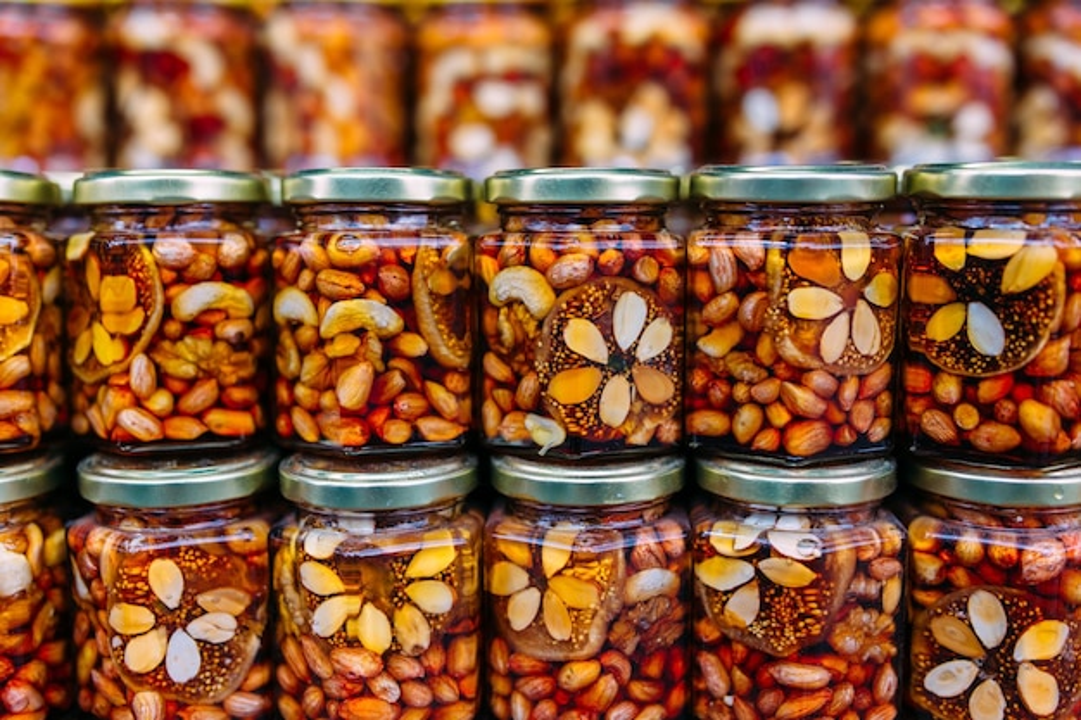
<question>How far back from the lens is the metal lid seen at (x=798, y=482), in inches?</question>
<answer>20.2</answer>
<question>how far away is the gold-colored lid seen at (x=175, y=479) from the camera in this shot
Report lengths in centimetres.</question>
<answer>52.2</answer>
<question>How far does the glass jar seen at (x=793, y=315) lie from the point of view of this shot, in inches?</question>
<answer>19.9</answer>
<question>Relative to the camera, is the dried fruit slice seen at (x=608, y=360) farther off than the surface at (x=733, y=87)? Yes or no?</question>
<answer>No.</answer>
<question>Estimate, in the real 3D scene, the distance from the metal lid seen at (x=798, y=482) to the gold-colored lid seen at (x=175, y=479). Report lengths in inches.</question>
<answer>8.0</answer>
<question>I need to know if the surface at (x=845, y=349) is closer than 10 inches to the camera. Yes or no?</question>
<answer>No.</answer>
